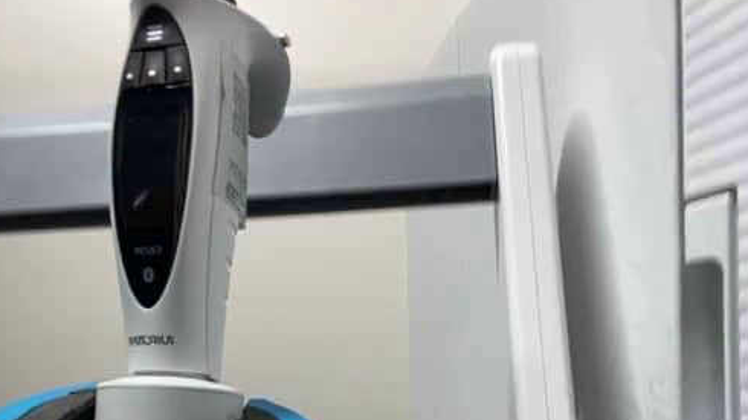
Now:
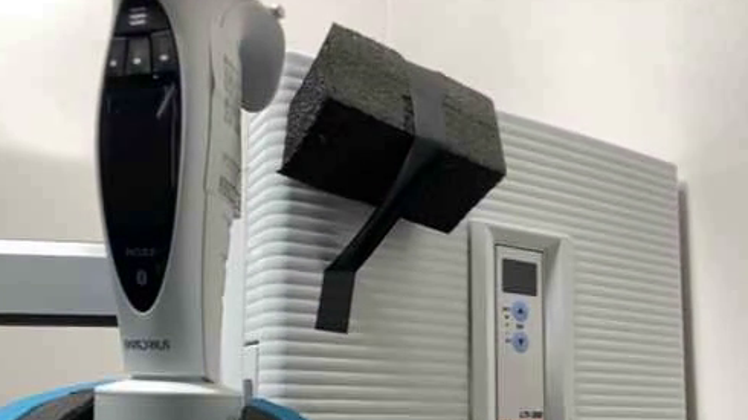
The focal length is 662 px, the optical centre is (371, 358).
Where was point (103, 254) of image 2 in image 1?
[423, 94]
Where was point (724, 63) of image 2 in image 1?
out of view
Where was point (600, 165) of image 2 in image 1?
out of view
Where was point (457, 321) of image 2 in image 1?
out of view
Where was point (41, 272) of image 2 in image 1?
[344, 131]
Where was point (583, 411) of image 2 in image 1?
out of view
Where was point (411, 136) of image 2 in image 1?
out of view
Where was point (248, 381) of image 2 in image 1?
[703, 261]
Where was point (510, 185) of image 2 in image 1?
out of view
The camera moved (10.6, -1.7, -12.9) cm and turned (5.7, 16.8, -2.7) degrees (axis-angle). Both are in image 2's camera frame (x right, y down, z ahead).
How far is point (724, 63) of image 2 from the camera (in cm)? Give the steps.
In image 1: out of view, so can't triangulate
Depth ≈ 49.3 cm
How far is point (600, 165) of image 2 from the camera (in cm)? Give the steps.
In image 1: out of view, so can't triangulate
Depth ≈ 45.8 cm
